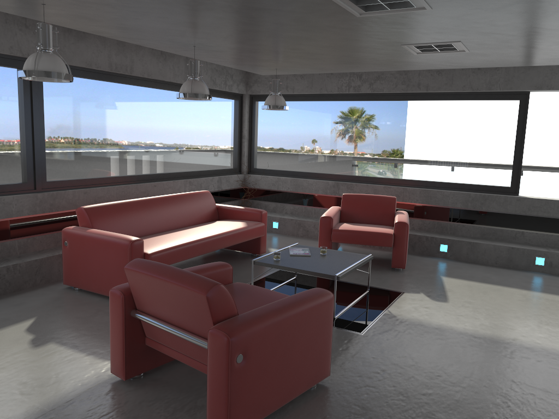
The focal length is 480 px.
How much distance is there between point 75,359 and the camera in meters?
3.62

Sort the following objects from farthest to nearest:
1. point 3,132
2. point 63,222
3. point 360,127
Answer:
point 360,127
point 63,222
point 3,132

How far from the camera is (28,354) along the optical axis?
145 inches

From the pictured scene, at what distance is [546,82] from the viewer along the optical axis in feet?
21.8

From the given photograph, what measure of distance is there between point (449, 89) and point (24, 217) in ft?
19.7

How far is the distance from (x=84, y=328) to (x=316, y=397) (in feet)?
7.16

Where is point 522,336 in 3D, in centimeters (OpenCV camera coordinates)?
(218, 115, 435)

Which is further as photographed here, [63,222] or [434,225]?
[434,225]

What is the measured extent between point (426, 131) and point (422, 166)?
55 cm

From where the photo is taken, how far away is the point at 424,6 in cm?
337

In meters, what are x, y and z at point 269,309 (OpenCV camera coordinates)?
(-0.06, 0.60, 2.91)

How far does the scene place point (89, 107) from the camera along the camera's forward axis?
6187mm

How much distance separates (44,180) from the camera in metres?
5.68

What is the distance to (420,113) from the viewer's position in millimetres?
7683

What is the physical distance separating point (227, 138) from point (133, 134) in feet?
7.54

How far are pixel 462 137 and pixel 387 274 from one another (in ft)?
8.77

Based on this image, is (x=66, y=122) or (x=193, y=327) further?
(x=66, y=122)

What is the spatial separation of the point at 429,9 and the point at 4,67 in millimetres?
4381

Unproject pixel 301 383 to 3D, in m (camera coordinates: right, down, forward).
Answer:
(0.14, 1.12, 3.12)

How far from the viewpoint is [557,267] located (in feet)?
21.3

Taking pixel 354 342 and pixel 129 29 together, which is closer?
pixel 354 342

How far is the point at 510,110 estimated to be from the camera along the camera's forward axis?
706 centimetres

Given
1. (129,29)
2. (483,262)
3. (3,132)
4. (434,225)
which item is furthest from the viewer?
(434,225)
